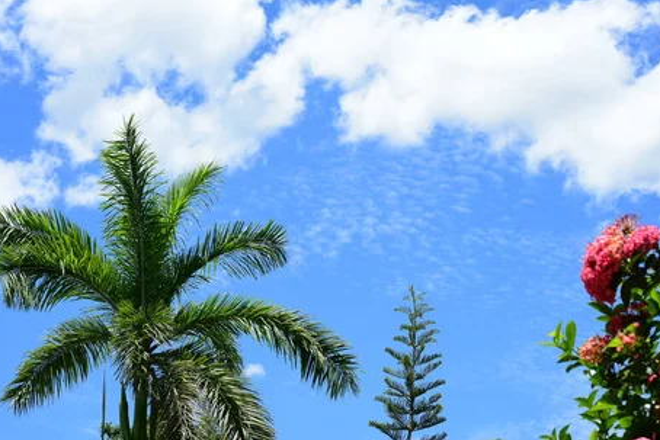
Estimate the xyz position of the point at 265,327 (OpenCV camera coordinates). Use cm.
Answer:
(-71, 118, 1163)

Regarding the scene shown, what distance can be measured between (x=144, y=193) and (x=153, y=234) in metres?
0.47

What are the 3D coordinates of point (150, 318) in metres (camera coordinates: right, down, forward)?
(-1.89, 1.04, 11.24)

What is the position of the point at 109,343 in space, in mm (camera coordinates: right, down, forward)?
(-2387, 1340, 11586)

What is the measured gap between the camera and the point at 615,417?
4.24m

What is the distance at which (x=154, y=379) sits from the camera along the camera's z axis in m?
11.2

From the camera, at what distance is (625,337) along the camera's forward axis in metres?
4.24

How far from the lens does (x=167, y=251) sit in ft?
40.0

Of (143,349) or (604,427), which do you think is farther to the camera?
(143,349)

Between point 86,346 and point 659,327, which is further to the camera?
point 86,346

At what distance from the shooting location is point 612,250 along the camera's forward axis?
437 cm

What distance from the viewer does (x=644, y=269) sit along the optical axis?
4.42 metres

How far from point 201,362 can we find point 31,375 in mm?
1945

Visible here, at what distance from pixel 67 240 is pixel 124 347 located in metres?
1.93

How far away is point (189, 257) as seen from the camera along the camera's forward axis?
40.4 feet

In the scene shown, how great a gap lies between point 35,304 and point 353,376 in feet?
12.2

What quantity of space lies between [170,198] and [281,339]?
2325mm

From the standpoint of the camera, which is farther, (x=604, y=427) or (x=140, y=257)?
(x=140, y=257)

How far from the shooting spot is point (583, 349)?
439 cm

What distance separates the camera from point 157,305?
38.0 feet

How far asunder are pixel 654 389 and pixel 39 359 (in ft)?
29.2
